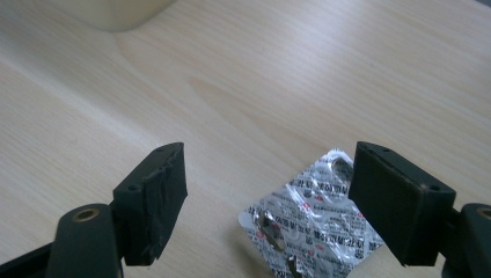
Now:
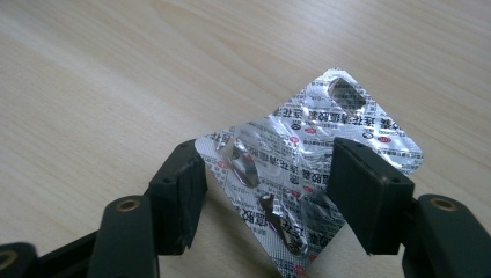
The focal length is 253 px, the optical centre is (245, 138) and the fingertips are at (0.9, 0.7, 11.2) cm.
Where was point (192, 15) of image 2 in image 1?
[222, 92]
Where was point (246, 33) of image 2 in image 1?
[265, 108]
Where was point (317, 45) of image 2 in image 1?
[322, 120]
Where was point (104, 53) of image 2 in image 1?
[154, 126]
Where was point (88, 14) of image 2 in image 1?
[139, 90]
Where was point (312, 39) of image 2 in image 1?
[318, 115]
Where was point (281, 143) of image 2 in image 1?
[296, 208]
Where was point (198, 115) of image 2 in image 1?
[231, 181]
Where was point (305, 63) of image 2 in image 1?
[313, 135]
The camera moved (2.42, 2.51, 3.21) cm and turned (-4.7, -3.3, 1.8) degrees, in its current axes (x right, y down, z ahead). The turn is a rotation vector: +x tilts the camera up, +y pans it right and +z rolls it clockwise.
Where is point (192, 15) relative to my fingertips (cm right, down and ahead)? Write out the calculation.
Match in image 1: (222, 92)
Lens distortion: small
Corrected for the turn = (222, 92) rotated by (4.7, 3.3, -1.8) degrees = (235, 71)
Shift in y = 71 - 15 = 56 px
Pixels from centre = 71 - 138 = -67 px
Depth = (focal length · move down - pixels from centre · move ahead) / shift = (253 · 2.51 - (-67) · 3.21) / 56 = (635.03 - (-215.07)) / 56 = 850.1 / 56 = 15.2 cm
Right of the camera = (x - centre x) · depth / focal length = (192 - 245) · 15.2 / 253 = -3.2 cm
Down from the camera = (y - centre y) · depth / focal length = (15 - 138) · 15.2 / 253 = -7.4 cm
From the fingertips = (right, down, depth) - fingertips = (-3.2, -7.4, 15.2) - (0.9, 0.7, 11.2) = (-4.1, -8.1, 4.0) cm
Between the fingers? no
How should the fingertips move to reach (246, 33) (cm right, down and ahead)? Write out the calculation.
Match in image 1: (265, 108)
Lens distortion: small
Corrected for the turn = (265, 108) rotated by (4.7, 3.3, -1.8) degrees = (279, 86)
Shift in y = 86 - 33 = 53 px
Pixels from centre = 86 - 138 = -52 px
Depth = (focal length · move down - pixels from centre · move ahead) / shift = (253 · 2.51 - (-52) · 3.21) / 53 = (635.03 - (-166.92)) / 53 = 801.95 / 53 = 15.1 cm
Right of the camera = (x - centre x) · depth / focal length = (246 - 245) · 15.1 / 253 = 0.1 cm
Down from the camera = (y - centre y) · depth / focal length = (33 - 138) · 15.1 / 253 = -6.3 cm
From the fingertips = (right, down, depth) - fingertips = (0.1, -6.3, 15.1) - (0.9, 0.7, 11.2) = (-0.8, -7.0, 3.9) cm
Between the fingers? no
